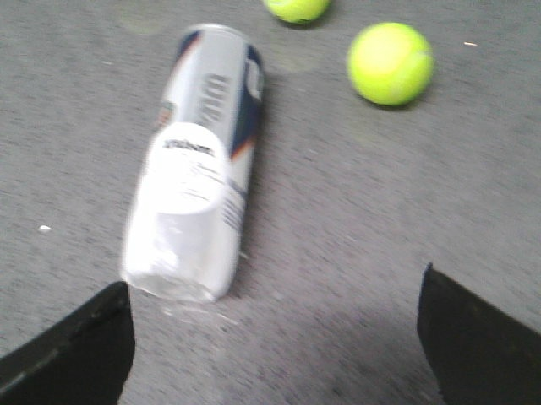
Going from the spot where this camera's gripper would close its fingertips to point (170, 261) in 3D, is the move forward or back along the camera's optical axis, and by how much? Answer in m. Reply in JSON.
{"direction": "forward", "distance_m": 0.134}

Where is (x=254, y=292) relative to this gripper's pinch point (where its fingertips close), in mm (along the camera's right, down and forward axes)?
(-12, 40, 185)

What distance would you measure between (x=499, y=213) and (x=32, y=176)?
386 mm

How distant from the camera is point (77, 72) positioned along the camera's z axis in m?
0.43

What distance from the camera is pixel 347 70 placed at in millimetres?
408

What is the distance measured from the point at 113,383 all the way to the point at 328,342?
7.99 inches

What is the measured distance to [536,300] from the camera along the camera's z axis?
0.28m

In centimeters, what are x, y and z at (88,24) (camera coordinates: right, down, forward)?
(-20.2, -19.0, 47.2)

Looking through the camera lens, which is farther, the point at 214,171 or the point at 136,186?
the point at 136,186

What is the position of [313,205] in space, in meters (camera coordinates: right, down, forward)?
(0.036, 0.010, 0.334)

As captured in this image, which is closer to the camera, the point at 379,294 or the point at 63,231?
the point at 379,294

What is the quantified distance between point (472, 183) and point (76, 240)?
1.043 ft

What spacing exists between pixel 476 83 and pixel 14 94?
448 mm

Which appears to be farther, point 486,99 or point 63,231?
point 486,99

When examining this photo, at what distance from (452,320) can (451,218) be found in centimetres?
24.5

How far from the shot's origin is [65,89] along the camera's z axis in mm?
421

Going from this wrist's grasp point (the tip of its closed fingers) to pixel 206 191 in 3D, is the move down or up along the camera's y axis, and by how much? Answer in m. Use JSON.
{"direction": "up", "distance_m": 0.032}

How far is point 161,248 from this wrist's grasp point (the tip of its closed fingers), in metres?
0.15

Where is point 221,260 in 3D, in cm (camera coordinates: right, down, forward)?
(-3.0, 4.4, 26.8)

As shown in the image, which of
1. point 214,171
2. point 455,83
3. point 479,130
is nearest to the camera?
point 214,171

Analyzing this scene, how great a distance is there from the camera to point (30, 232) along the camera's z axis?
13.37 inches

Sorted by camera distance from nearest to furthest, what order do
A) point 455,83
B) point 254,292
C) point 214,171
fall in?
point 214,171
point 254,292
point 455,83

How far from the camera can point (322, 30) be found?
1.445ft

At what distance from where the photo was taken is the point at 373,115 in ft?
1.24

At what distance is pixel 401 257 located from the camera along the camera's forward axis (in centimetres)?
30.7

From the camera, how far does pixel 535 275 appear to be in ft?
0.96

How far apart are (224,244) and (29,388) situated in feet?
0.67
